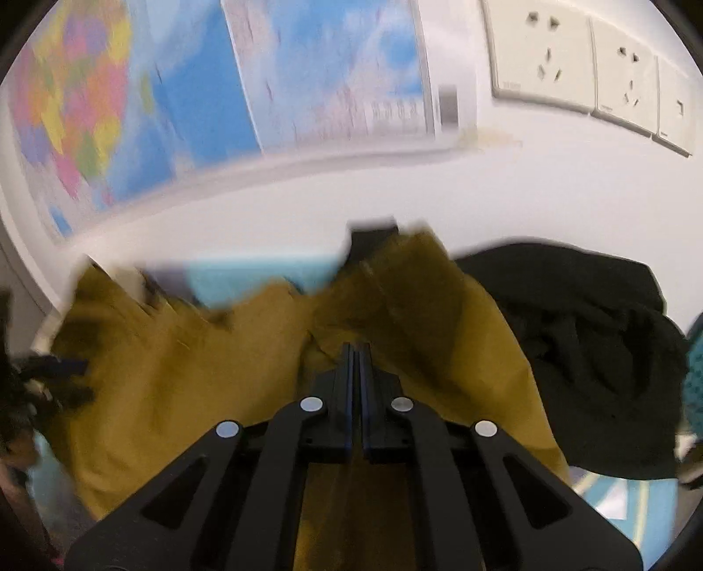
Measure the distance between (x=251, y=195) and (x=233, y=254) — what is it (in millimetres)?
83

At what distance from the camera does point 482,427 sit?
6.5cm

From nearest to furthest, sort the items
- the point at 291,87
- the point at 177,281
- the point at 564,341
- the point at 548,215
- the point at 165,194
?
1. the point at 564,341
2. the point at 291,87
3. the point at 548,215
4. the point at 165,194
5. the point at 177,281

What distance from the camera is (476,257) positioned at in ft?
0.615

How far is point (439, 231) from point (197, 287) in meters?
0.294

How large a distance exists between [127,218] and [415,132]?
37.4 centimetres

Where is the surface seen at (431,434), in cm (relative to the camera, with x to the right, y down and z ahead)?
(2.1, 3.7, 6.3)

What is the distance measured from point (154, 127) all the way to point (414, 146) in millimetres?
250

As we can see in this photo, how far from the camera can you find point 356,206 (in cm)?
22.8

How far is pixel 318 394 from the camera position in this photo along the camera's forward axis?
0.286ft

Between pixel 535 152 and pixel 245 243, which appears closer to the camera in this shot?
pixel 535 152

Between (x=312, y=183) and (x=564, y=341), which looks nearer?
(x=564, y=341)

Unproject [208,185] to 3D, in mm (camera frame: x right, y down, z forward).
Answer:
(-146, -110, 228)

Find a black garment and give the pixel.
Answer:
(585, 365)

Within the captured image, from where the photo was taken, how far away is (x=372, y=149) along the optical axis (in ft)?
0.620

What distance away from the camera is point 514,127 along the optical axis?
0.148m

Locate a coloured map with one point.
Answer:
[132,97]

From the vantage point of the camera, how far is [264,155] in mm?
201

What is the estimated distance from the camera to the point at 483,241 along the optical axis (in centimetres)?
22.9
